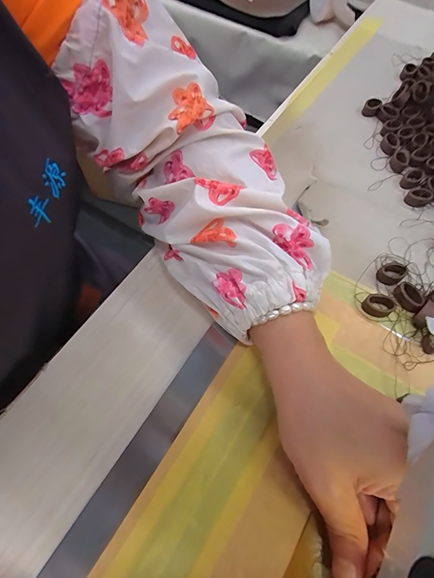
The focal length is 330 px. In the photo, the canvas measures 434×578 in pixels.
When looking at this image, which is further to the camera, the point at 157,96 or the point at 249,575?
the point at 157,96

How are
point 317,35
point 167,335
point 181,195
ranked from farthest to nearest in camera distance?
point 317,35, point 167,335, point 181,195

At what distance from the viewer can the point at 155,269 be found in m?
0.256

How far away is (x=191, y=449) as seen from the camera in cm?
19.6

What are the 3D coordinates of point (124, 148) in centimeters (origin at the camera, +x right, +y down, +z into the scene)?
(-5.9, -8.9, 20.8)

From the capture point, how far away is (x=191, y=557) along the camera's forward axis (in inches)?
6.77

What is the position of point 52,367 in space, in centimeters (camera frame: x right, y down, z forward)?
(-11.0, 5.3, 22.0)

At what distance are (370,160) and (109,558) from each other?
0.367 metres

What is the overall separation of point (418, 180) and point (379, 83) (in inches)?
5.86

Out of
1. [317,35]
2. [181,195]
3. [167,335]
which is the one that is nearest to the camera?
[181,195]

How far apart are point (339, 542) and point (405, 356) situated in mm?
122

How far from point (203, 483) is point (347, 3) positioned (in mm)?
746

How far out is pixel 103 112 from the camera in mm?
194

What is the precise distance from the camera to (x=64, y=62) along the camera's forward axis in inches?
6.81

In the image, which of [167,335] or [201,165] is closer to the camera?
[201,165]

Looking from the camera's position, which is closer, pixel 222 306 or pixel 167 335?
pixel 222 306

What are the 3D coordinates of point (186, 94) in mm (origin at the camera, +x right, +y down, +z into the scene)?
(-19, -117, 199)

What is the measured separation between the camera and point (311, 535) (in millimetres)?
179

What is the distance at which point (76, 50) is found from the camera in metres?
0.167

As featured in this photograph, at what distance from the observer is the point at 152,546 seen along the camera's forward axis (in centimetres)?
17.3

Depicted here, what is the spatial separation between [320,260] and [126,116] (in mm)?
144

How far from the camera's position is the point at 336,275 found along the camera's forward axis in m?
0.255

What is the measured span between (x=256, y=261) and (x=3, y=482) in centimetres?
19.2
